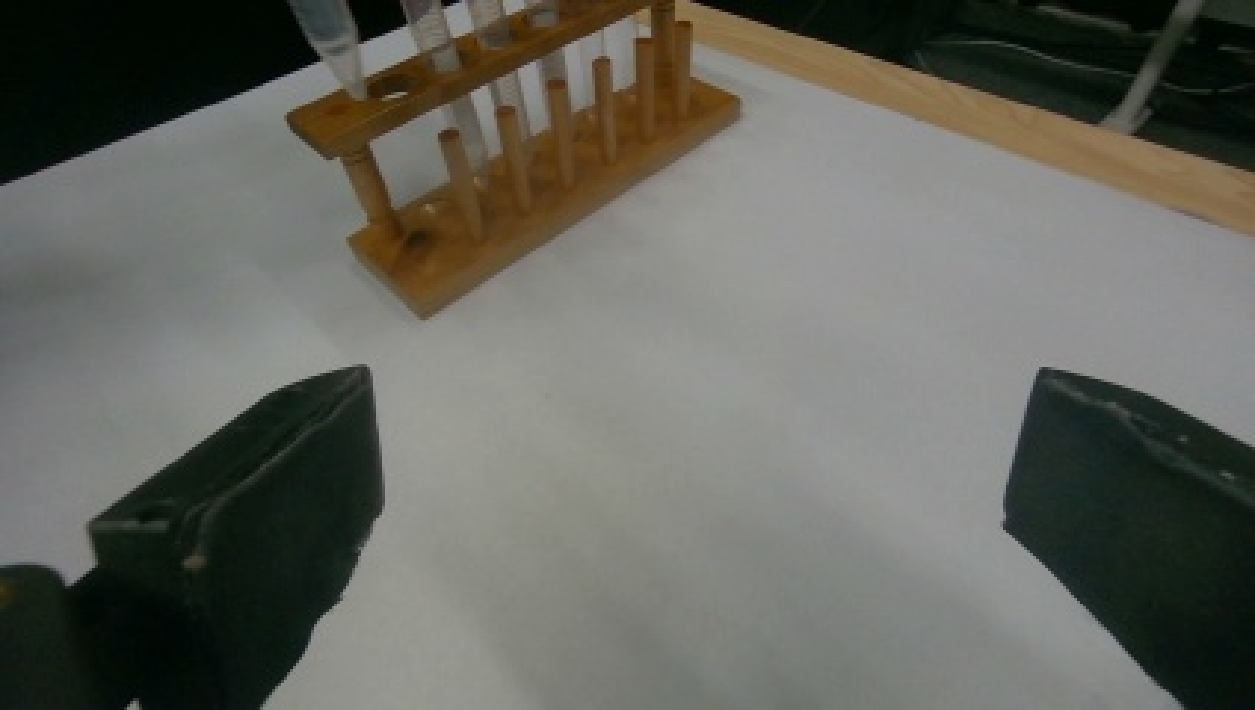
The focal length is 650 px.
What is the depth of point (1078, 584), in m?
0.075
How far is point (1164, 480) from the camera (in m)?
0.064
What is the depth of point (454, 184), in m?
0.298
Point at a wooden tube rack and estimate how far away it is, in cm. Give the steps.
Position in the image: (436, 244)
Endpoints: (461, 40), (575, 220)
Size in pixels = sqrt((575 - 461)**2 + (220 - 40)**2) = 213 px
Physical size ~ 10.1 cm
Distance from the camera = focal length * physical size / size in pixels = 650 * 10.1 / 213 = 30.8 cm
